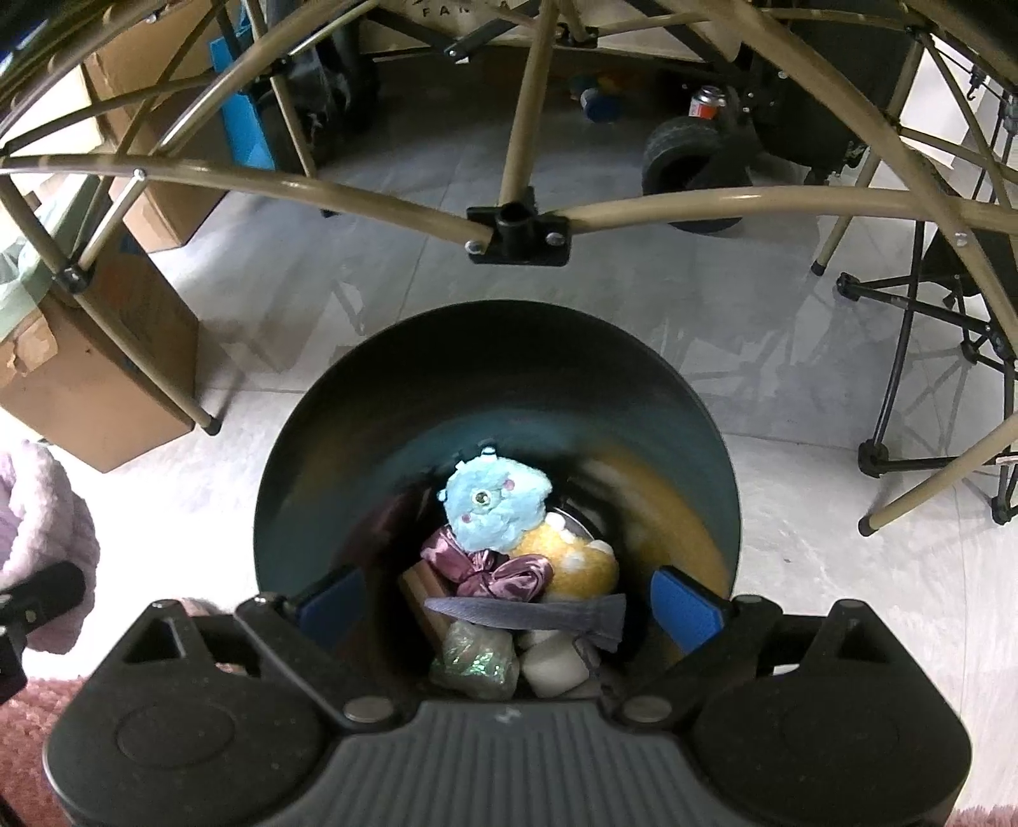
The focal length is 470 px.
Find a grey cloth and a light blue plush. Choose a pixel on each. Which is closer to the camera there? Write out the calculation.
Grey cloth: at (599, 618), depth ~ 32.8 cm
Light blue plush: at (493, 498), depth ~ 38.2 cm
Depths: 32.8 < 38.2
Answer: grey cloth
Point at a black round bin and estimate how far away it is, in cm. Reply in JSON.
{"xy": [571, 397], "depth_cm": 30.2}
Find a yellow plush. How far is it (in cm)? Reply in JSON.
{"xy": [585, 567], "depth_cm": 39.8}
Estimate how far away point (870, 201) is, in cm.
14.0
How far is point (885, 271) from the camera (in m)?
0.619
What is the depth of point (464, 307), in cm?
23.7
